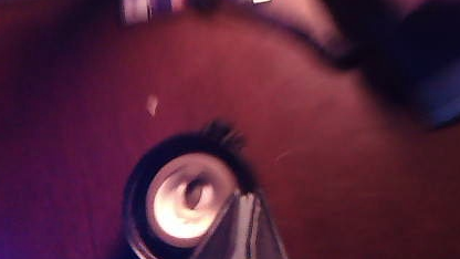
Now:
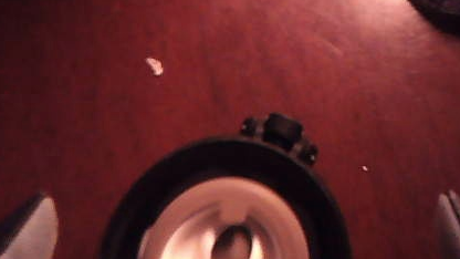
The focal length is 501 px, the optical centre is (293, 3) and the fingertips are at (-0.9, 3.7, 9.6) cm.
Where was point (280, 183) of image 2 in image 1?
[216, 155]
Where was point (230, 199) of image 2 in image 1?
[190, 166]
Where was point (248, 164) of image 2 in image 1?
[199, 146]
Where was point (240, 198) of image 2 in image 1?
[195, 164]
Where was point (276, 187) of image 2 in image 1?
[215, 157]
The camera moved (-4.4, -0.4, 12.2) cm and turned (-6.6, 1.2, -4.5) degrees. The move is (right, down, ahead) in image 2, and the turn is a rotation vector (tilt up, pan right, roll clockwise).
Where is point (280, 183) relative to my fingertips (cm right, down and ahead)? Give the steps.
Match in image 1: (216, 155)
Lens distortion: small
With the camera's turn undone = (216, 155) rotated by (6.6, -1.2, 4.5) degrees = (198, 88)
Disparity in y = 88 − 183 = -95 px
Pixels from centre = 88 − 3 = 85 px
Depth = (focal length × move down − pixels from centre × move ahead) / disparity = (501 × (-0.4) − 85 × 12.2) / (-95) = (-200.4 − 1037) / (-95) = -1237.4 / (-95) = 13.0 cm
Right of the camera = (x − centre x) × depth / focal length = (280 − 293) × 13.0 / 501 = -0.3 cm
Down from the camera = (y − centre y) × depth / focal length = (183 − 3) × 13.0 / 501 = 4.7 cm
From the fingertips = (right, down, depth) − fingertips = (-0.3, 4.7, 13.0) − (-0.9, 3.7, 9.6) = (0.6, 1.0, 3.4) cm
Would closing now pinch that exact spot? no
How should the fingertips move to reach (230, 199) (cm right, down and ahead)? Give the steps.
Match in image 1: (190, 166)
Lens distortion: small
With the camera's turn undone = (190, 166) rotated by (6.6, -1.2, 4.5) degrees = (172, 96)
Disparity in y = 96 − 199 = -103 px
Pixels from centre = 96 − 3 = 93 px
Depth = (focal length × move down − pixels from centre × move ahead) / disparity = (501 × (-0.4) − 93 × 12.2) / (-103) = (-200.4 − 1134.6) / (-103) = -1335 / (-103) = 13.0 cm
Right of the camera = (x − centre x) × depth / focal length = (230 − 293) × 13.0 / 501 = -1.6 cm
Down from the camera = (y − centre y) × depth / focal length = (199 − 3) × 13.0 / 501 = 5.1 cm
From the fingertips = (right, down, depth) − fingertips = (-1.6, 5.1, 13.0) − (-0.9, 3.7, 9.6) = (-0.7, 1.4, 3.4) cm
Would closing now pinch that exact spot? no
